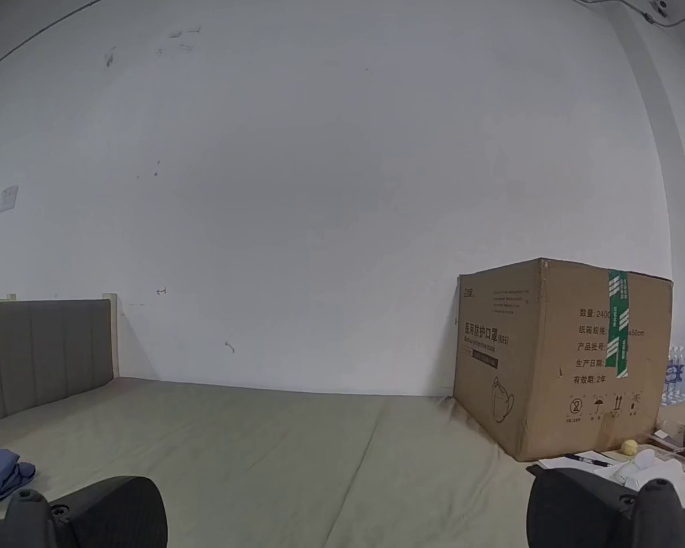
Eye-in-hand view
Prompt: From the camera's point of view, is the spot at pixel (162, 135) or the spot at pixel (479, 430) farther away?
(A) the spot at pixel (162, 135) (B) the spot at pixel (479, 430)
Response: A

Prompt: From the camera's point of view, is the spot at pixel (502, 303) or the spot at pixel (193, 252) farther away?
(A) the spot at pixel (502, 303) (B) the spot at pixel (193, 252)
Response: B

Prompt: From the camera's point of view, is the spot at pixel (110, 322) or the spot at pixel (493, 350) farther away?
(A) the spot at pixel (110, 322) (B) the spot at pixel (493, 350)
Response: A

Prompt: what depth is the spot at pixel (96, 285) at
(A) 4.2 feet (B) 2.7 feet
Response: A

Prompt: distance from the spot at pixel (193, 252) to the spot at pixel (96, 285)?
(A) 0.9 feet (B) 1.9 feet
Response: B

Prompt: The spot at pixel (110, 322) is how far from the spot at pixel (162, 135)?
(A) 5.2 feet (B) 3.0 feet
Response: B

